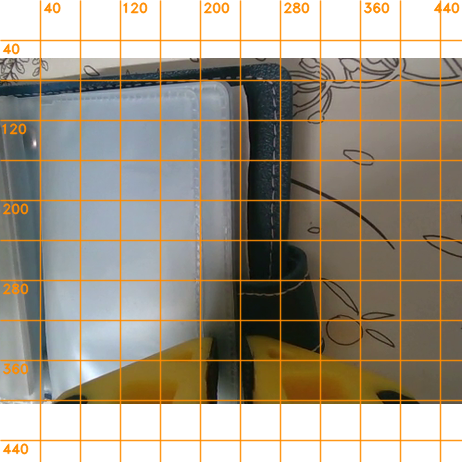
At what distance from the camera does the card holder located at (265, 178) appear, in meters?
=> 0.082 m
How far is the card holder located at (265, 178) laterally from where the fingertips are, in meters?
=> 0.008 m to the right
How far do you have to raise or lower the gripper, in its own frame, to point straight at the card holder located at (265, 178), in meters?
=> 0.044 m up
